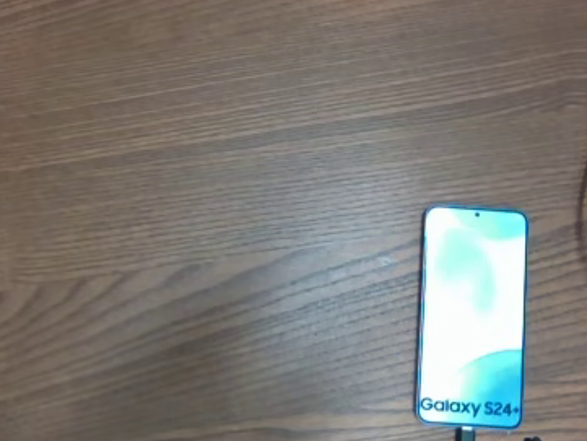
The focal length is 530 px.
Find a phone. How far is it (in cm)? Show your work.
Pixel: (477, 238)
Opposite edges: (469, 424), (476, 208)
Size in the image = sqrt((476 - 469)^2 + (424 - 208)^2) = 216 px
True size: about 15.7 cm
Depth = focal length * true size / size in the image = 530 * 15.7 / 216 = 38.5 cm
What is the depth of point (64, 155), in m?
0.402
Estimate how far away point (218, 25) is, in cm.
41.1
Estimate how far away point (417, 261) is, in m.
0.393
